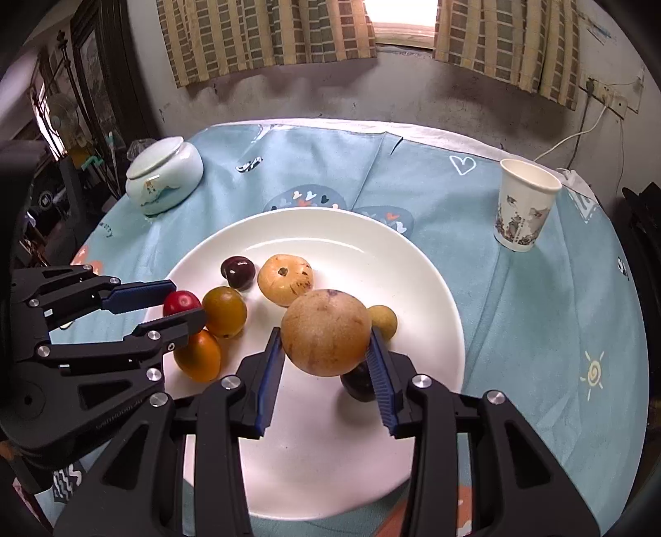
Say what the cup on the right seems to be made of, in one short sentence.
The cup seems to be made of paper.

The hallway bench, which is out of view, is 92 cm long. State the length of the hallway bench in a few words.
92 cm

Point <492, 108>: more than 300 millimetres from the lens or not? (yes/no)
Yes

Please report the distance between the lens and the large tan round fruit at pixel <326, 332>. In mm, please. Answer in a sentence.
The large tan round fruit at pixel <326, 332> is at a depth of 97 millimetres.

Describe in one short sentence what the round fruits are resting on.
The fruits are resting on a white plate.

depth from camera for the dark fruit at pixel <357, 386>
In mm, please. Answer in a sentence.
Along the camera's viewing axis, the dark fruit at pixel <357, 386> is 146 millimetres out.

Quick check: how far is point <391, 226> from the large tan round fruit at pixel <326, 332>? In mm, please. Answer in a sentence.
distance from point <391, 226> to the large tan round fruit at pixel <326, 332> is roughly 183 millimetres

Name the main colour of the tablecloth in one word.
Blue

